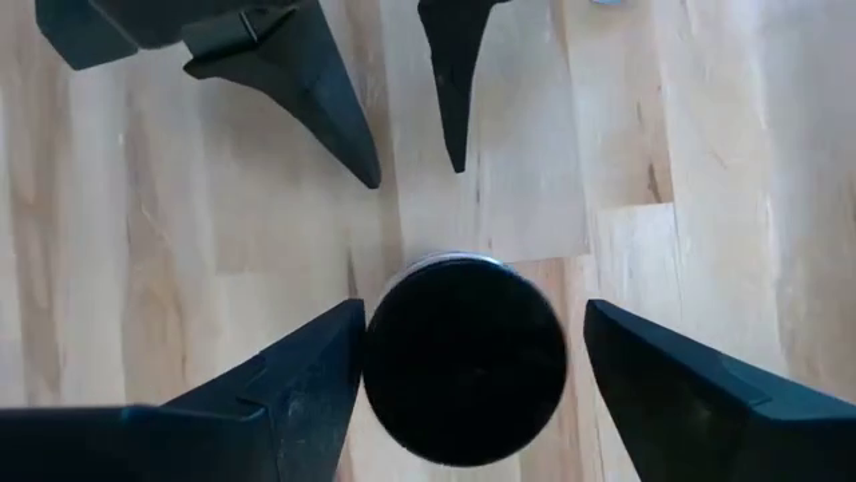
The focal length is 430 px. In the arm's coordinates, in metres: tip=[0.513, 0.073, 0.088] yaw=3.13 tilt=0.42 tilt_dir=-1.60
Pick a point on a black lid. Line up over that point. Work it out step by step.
Black lid: at (466, 360)
Spot straight below the gripper: (476, 316)
Gap right in the image ≈ -0.003 m
Gap up in the image ≈ -0.011 m
Image right, in the arm's axes = (cos(yaw), sin(yaw)) = (cos(3.13), sin(3.13)) = (-1.000, 0.012)
Image up, in the arm's axes = (-sin(yaw), cos(yaw)) = (-0.012, -1.000)
Move = gap right · image right + gap up · image up = -0.003 · (-1.000, 0.012) + (-0.011) · (-0.012, -1.000) = (0.003, 0.011) m
New position = tip + move = (0.513, 0.073) + (0.003, 0.011) = (0.516, 0.084) m
Length of the move = √(0.003² + 0.011²) = 0.011 m
Lined up to begin with (within 0.02 m)? 0.011 < 0.02, so yes
